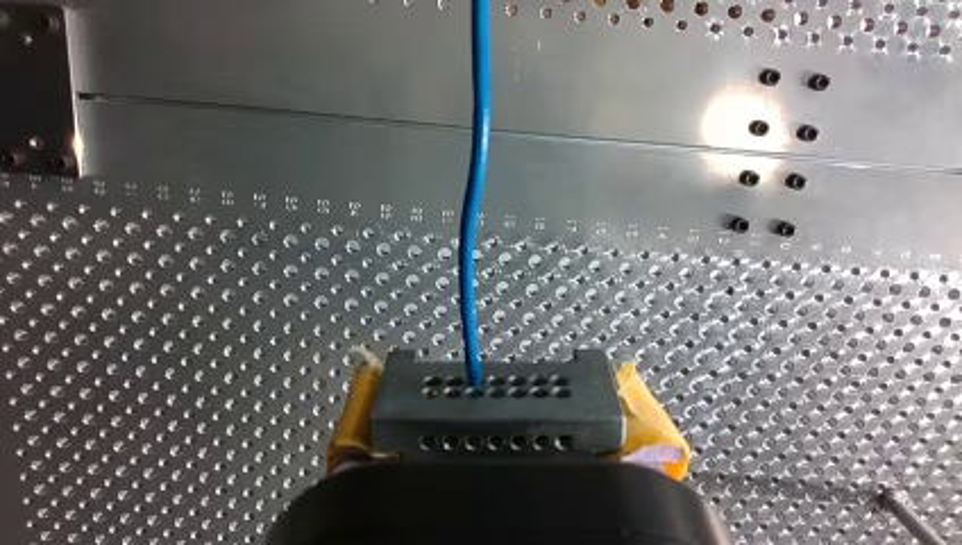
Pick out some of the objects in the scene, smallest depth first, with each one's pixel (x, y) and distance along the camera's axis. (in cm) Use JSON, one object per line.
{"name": "black screw", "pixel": [817, 82], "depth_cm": 41.0}
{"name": "black metal plate", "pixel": [37, 126], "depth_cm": 41.6}
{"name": "black screw", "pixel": [10, 160], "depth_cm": 41.8}

